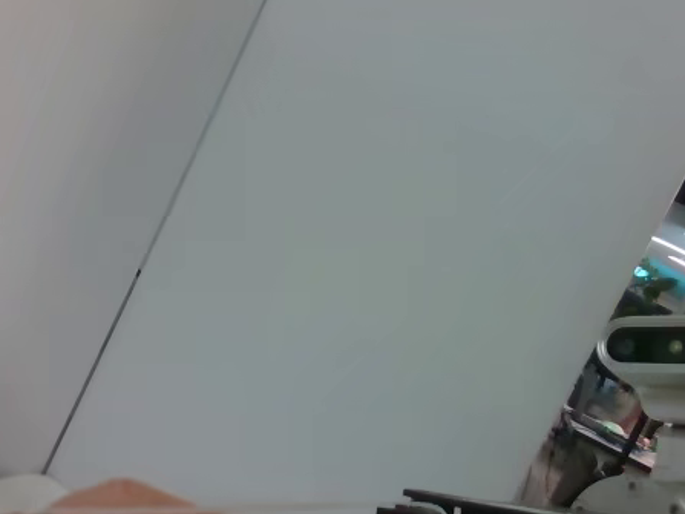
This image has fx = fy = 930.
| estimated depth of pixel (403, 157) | 81 cm |
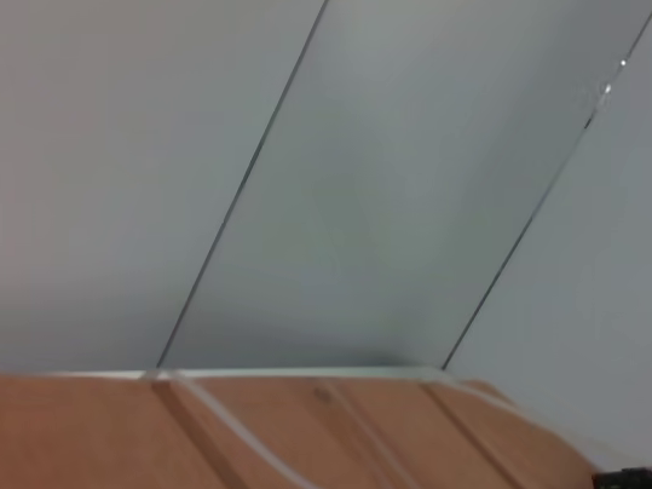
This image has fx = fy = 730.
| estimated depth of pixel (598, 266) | 88 cm |
